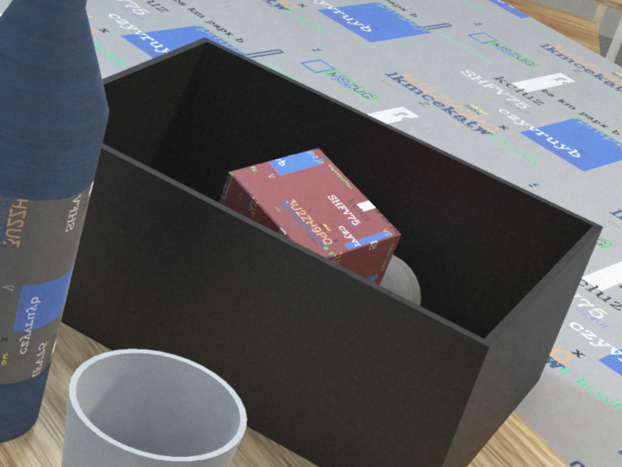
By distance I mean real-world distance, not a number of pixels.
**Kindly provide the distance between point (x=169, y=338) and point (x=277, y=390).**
Close to 73mm.

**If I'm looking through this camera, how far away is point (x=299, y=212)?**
878mm or so.

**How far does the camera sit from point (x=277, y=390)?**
Roughly 867mm from the viewpoint.

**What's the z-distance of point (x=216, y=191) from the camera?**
That's 1082mm.

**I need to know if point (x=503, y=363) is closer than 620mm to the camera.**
no

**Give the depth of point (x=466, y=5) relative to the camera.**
Somewhere near 1651mm.

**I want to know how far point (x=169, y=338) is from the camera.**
891mm, roughly.

